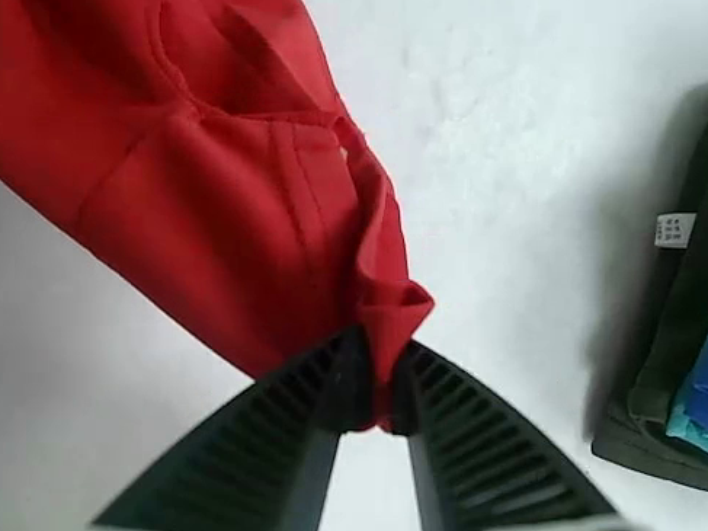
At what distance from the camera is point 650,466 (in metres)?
0.264

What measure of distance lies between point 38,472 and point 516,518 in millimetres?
217

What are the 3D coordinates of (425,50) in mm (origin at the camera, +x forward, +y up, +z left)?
(264, 87, -29)

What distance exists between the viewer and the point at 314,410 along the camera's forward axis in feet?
0.355

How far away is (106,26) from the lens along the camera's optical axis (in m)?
0.173

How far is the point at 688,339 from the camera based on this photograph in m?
0.243

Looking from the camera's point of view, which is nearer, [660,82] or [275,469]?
[275,469]

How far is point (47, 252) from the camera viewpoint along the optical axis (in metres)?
0.247

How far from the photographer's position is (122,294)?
0.821 ft

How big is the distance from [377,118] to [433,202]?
0.133ft

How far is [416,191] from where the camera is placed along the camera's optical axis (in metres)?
0.262

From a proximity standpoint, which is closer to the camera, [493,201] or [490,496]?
[490,496]

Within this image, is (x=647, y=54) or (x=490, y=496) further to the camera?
(x=647, y=54)

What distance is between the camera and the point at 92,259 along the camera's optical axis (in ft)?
0.818

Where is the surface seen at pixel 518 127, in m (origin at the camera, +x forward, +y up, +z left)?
(0.268, 0.058, -0.068)

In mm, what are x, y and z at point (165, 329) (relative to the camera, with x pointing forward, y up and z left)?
(252, -24, 70)

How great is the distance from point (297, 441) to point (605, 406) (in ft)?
0.672

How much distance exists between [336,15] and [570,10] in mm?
100

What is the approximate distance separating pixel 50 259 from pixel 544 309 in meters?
0.190

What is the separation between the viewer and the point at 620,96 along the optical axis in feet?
0.897
